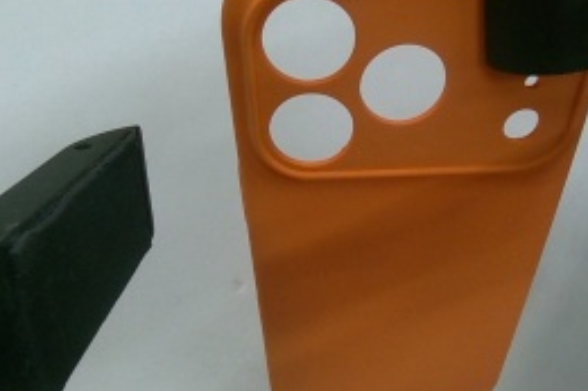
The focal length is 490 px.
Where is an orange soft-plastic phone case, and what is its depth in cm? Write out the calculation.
Location: (399, 227)
Edges: (240, 171), (566, 171)
Size in the image = 566 - 240 = 326 px
Actual size ~ 6.4 cm
Distance = focal length * actual size / size in the image = 490 * 6.4 / 326 = 9.6 cm
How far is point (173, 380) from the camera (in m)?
0.189
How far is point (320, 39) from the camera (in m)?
0.323
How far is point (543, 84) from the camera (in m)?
0.084
